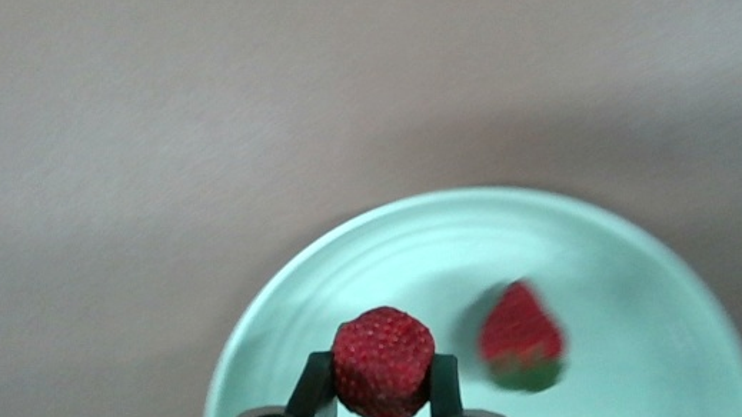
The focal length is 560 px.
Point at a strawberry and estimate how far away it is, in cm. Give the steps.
Pixel: (381, 349)
Edges: (333, 364), (429, 364)
Size in pixels = 429 - 333 = 96 px
Real size: about 2.6 cm
Distance from the camera = focal length * real size / size in pixels = 560 * 2.6 / 96 = 15.2 cm
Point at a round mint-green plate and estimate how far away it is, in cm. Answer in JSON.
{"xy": [658, 383], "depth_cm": 20.9}
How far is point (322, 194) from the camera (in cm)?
21.7
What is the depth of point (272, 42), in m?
0.21
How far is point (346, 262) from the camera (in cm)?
20.6
